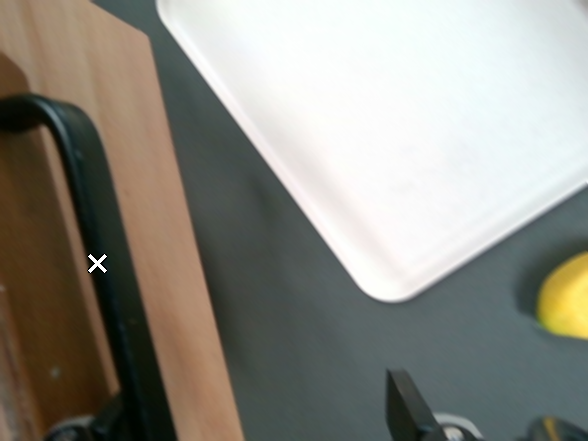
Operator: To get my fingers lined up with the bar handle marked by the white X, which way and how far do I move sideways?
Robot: 4.5 cm left
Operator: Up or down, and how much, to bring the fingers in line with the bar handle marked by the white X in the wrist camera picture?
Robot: 5.3 cm up
